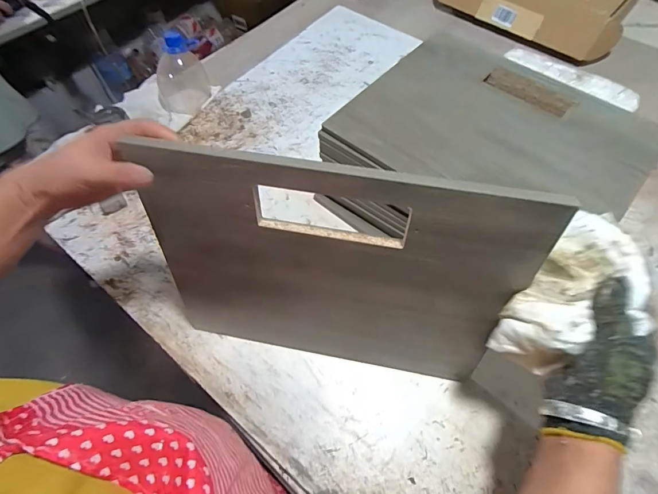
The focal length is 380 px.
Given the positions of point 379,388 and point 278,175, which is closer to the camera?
point 278,175

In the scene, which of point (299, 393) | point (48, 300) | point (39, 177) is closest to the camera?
point (39, 177)

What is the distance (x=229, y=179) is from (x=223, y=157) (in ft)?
0.070

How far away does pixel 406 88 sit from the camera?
0.593m

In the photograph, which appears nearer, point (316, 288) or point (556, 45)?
point (316, 288)

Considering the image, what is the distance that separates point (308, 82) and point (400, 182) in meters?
0.623

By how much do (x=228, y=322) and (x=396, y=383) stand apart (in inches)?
9.53

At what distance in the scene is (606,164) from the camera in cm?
50.6

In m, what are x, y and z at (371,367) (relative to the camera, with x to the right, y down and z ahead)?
(0.057, 0.162, 0.517)

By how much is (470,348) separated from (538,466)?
0.149 meters

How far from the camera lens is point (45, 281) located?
1.526 m

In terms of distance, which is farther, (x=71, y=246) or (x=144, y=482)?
(x=71, y=246)

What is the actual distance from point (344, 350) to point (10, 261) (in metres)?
0.376

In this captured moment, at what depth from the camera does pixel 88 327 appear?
1.520m

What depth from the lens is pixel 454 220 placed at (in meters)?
0.318

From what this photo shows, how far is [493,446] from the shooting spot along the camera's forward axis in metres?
0.470

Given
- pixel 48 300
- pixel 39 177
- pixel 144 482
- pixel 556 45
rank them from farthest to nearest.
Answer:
pixel 48 300 → pixel 556 45 → pixel 39 177 → pixel 144 482

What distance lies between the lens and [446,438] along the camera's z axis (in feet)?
1.558

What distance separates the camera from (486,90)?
1.858ft

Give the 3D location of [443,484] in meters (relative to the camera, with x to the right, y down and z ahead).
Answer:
(0.134, 0.278, 0.450)

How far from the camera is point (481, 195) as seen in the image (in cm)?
29.8

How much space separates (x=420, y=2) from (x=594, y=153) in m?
0.727

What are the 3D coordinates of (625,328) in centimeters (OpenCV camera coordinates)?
(23.5, 6.5, 30.3)
